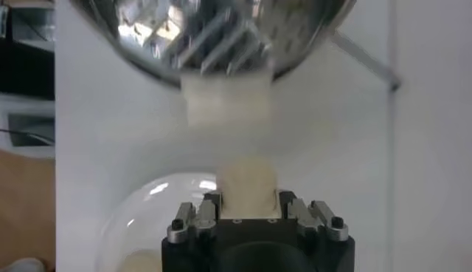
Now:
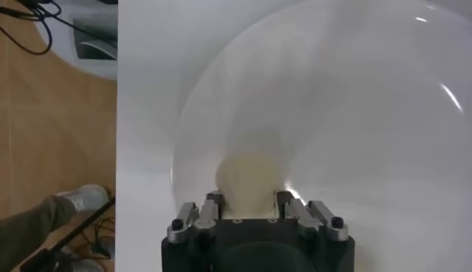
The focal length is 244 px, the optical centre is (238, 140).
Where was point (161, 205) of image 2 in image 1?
out of view
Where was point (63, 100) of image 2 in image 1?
out of view
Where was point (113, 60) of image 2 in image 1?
[50, 146]
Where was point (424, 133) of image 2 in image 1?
hidden
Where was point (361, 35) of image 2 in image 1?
[193, 187]
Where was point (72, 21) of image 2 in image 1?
[7, 116]
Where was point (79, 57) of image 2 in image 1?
[14, 145]
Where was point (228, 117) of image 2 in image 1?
[126, 235]
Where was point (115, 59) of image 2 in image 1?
[52, 144]
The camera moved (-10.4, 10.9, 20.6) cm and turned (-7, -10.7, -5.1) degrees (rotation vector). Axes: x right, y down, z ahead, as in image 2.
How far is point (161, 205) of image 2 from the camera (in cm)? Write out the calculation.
In image 1: out of view, so can't triangulate
Depth by eye ~ 25.8 cm
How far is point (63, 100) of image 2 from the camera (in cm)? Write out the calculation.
In image 1: out of view, so can't triangulate
Depth by eye ~ 105.5 cm
